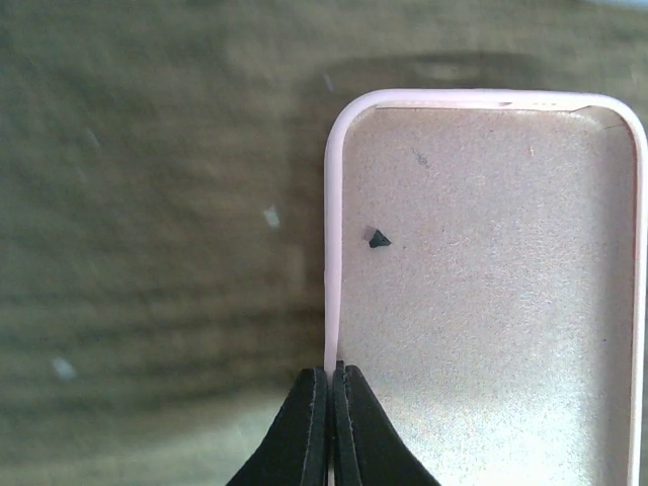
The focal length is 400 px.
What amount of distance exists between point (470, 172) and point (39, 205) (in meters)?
0.10

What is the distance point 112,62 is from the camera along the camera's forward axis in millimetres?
84

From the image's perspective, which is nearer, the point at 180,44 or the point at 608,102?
the point at 180,44

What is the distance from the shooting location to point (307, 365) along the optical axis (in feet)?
0.35

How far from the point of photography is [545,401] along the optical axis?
0.364ft

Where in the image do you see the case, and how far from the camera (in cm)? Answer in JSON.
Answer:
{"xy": [486, 273], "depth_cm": 10.3}

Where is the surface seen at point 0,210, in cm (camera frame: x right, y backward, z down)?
(-7.0, -8.3, -0.8)

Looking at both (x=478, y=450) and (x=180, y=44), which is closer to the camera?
(x=180, y=44)

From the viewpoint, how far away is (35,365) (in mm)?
90

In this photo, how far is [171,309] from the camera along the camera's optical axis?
0.10 m

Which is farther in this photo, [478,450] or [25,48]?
[478,450]

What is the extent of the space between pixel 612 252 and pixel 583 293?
0.01 m

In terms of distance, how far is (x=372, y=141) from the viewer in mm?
96

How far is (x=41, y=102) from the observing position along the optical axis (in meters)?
0.08

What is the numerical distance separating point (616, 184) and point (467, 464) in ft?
0.29

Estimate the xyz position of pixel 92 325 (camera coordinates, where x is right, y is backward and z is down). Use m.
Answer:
(-0.055, -0.091, 0.018)

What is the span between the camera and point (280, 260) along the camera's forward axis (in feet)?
0.33

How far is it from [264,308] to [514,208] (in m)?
0.07
